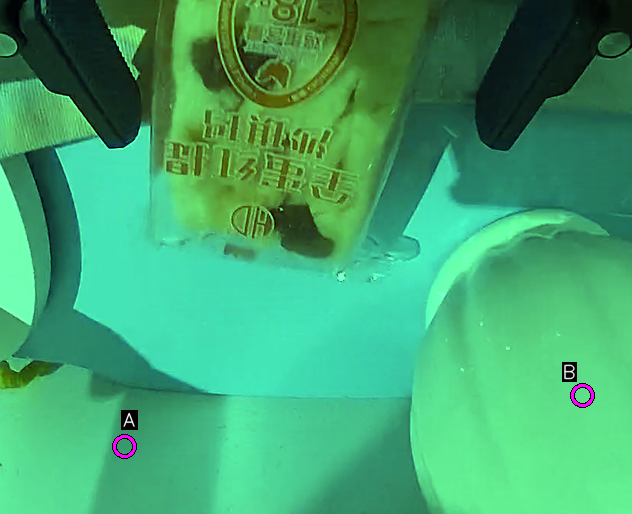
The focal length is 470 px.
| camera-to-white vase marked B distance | 7.0 cm |
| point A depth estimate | 16.1 cm |
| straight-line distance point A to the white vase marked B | 16.0 cm |
